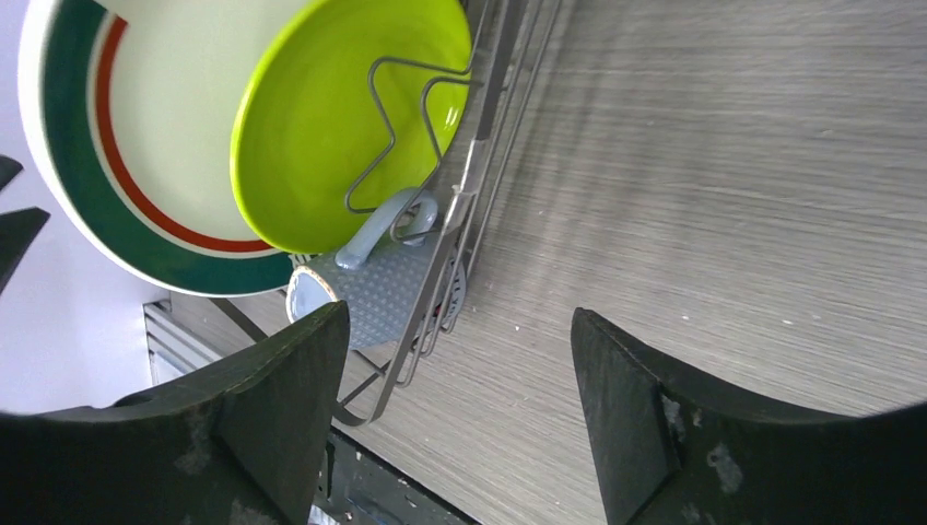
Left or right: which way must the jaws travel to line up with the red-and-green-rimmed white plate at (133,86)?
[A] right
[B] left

[B]

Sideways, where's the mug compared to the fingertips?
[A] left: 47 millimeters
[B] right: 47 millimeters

[A]

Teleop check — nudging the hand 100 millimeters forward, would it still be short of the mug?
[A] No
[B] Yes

[A]

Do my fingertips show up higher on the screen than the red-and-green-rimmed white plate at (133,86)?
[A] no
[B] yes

[A]

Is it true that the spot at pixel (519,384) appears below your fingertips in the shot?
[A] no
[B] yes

[B]

